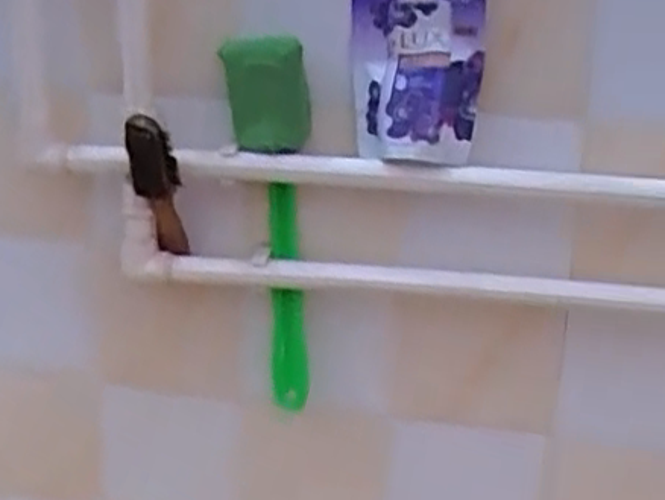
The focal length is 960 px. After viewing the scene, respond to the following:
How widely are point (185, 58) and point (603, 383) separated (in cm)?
46.0

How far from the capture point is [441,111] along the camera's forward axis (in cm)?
79.8

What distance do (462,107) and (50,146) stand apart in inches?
14.27

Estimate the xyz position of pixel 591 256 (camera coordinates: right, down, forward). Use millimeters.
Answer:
(217, 5, 822)

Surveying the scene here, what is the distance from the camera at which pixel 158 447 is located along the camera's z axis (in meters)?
0.981

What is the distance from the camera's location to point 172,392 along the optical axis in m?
0.944

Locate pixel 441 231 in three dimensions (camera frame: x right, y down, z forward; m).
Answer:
(0.092, -0.016, 0.825)

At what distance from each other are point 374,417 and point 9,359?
1.196ft

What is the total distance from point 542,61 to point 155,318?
16.64 inches

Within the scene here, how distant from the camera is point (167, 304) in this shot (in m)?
0.889

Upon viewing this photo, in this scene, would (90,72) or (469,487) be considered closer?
(90,72)

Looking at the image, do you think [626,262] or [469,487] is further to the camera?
[469,487]

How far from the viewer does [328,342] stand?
87.4 centimetres

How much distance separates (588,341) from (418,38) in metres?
0.296

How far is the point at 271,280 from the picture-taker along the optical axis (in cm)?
85.3

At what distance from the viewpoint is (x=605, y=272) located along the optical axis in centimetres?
82.7

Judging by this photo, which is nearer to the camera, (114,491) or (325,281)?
(325,281)

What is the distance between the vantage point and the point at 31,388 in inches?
37.67

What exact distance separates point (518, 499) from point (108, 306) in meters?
0.428

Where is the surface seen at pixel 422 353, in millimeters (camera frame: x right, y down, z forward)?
(80, 91, 862)

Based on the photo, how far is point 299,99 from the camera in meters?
0.811
